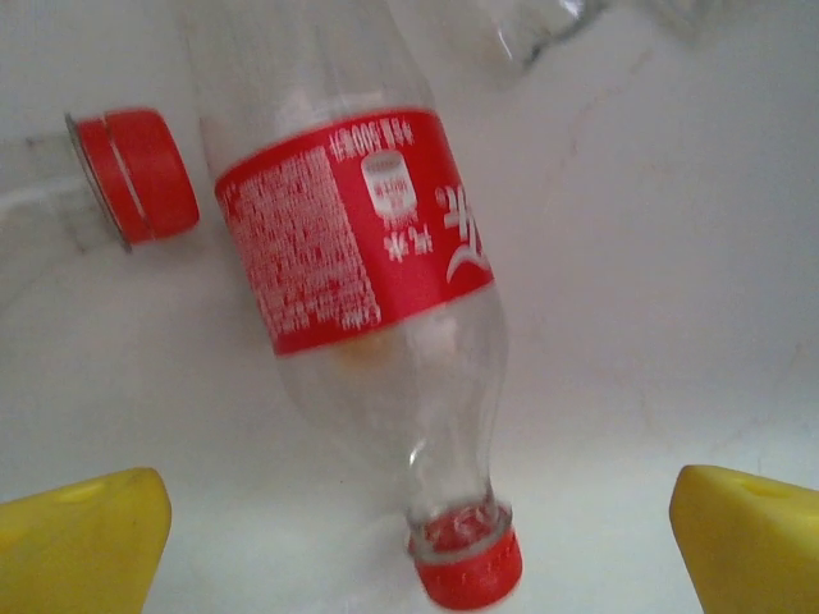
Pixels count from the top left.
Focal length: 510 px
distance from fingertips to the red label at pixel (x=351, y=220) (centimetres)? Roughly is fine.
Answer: Around 6 cm
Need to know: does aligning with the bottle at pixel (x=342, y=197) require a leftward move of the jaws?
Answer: Yes
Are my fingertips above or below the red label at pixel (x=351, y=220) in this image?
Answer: Below
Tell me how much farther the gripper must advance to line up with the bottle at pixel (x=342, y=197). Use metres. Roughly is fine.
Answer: Around 0.04 m
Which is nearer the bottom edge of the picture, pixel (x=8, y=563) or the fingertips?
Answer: Pixel (x=8, y=563)
